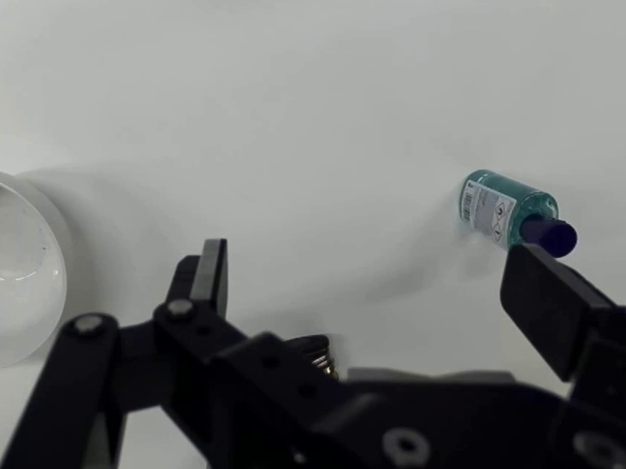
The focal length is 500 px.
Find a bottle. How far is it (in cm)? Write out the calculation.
Pixel: (510, 211)
Endpoints: (506, 248), (530, 186)
Size in the image = sqrt((530 - 506)**2 + (248 - 186)**2) = 66 px
Physical size ~ 4.5 cm
Depth = focal length * physical size / size in the image = 500 * 4.5 / 66 = 34.1 cm
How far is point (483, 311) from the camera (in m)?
0.452
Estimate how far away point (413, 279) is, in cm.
44.4
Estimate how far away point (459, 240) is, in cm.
43.6
